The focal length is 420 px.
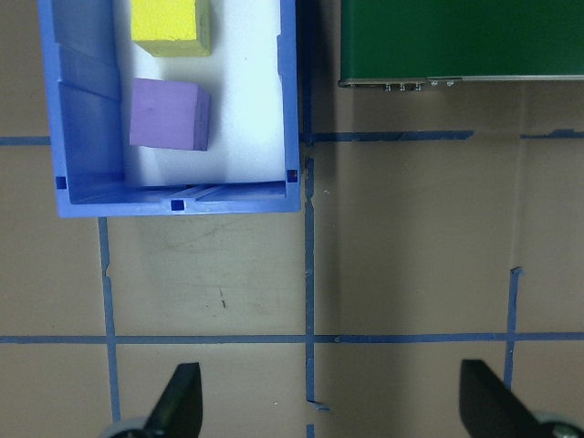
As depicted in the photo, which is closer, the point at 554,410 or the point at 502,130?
the point at 502,130

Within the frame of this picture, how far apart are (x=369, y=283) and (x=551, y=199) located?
22.4cm

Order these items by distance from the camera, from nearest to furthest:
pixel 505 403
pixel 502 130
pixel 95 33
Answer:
pixel 505 403
pixel 95 33
pixel 502 130

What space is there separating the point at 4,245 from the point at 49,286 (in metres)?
0.071

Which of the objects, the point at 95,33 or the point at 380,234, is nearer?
the point at 95,33

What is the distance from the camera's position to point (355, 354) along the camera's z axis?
19.82 inches

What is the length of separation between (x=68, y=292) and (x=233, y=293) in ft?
0.647

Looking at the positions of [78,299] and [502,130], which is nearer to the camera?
[502,130]

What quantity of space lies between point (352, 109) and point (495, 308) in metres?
0.283

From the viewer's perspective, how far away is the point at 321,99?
1.525ft

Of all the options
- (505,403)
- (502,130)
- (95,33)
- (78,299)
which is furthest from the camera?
(78,299)

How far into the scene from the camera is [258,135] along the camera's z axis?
0.438 metres

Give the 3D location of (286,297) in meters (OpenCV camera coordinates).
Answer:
(-0.012, 0.091, 0.496)

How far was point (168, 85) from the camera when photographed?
14.83 inches

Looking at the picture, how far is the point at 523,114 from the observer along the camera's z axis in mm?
461

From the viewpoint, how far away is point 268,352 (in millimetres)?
506

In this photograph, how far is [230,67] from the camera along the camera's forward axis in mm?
430

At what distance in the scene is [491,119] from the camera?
18.20 inches

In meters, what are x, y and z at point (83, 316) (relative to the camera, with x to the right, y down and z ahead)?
(-0.255, 0.116, 0.507)

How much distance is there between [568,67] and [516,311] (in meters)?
0.269

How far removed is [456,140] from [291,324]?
0.926 feet

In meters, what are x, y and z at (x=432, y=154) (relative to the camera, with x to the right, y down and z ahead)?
(0.152, -0.072, 0.469)

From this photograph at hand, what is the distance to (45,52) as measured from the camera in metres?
0.336
